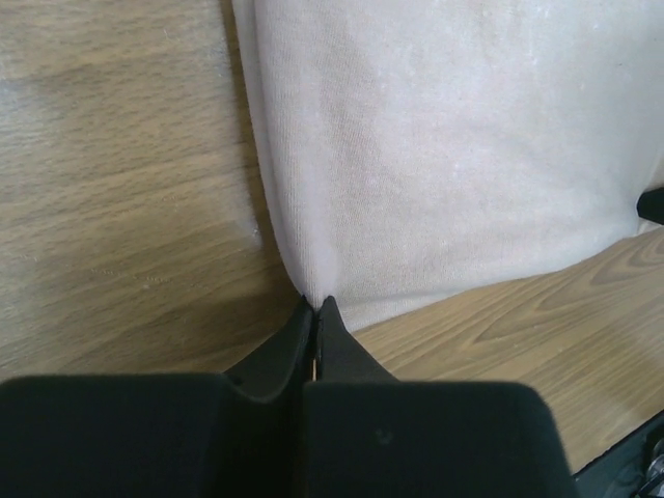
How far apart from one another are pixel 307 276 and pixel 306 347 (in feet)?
0.15

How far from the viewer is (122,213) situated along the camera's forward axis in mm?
114

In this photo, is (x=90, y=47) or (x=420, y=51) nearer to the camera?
(x=90, y=47)

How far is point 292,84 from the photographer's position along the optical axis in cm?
12.1

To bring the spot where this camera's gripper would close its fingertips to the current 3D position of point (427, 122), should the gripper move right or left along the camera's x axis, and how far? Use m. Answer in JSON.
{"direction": "right", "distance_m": 0.040}

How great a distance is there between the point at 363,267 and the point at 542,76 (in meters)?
0.11

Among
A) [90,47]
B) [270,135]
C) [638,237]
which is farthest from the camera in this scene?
[638,237]

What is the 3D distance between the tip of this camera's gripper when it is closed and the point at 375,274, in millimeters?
25

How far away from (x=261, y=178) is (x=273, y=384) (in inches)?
2.94

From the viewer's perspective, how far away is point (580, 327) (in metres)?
0.25

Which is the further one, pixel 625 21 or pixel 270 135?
pixel 625 21

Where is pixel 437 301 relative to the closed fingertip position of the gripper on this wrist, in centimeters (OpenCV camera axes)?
(5.2, 0.2, 3.3)

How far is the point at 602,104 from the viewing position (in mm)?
185

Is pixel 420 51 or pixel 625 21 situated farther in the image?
pixel 625 21

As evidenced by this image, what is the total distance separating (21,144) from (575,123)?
0.673 ft

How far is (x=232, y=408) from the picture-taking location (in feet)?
0.13

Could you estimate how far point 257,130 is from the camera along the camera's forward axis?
0.402ft

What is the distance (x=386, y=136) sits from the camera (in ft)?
0.46

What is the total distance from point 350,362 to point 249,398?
0.156 ft

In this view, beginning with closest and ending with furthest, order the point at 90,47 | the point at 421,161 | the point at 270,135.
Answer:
the point at 90,47 → the point at 270,135 → the point at 421,161

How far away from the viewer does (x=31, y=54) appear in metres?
0.09

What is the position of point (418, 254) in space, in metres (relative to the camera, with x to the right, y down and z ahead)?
(0.034, 0.000, 0.163)

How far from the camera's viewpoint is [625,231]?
227 millimetres

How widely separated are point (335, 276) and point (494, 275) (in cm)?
8.4

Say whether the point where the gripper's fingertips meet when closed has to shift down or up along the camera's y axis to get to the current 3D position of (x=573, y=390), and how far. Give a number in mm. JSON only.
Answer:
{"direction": "down", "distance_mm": 75}

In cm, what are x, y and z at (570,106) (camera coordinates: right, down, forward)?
(10.3, -6.5, 17.6)

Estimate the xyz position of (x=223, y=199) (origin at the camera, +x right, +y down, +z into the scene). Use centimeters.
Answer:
(-3.4, -1.7, 12.6)
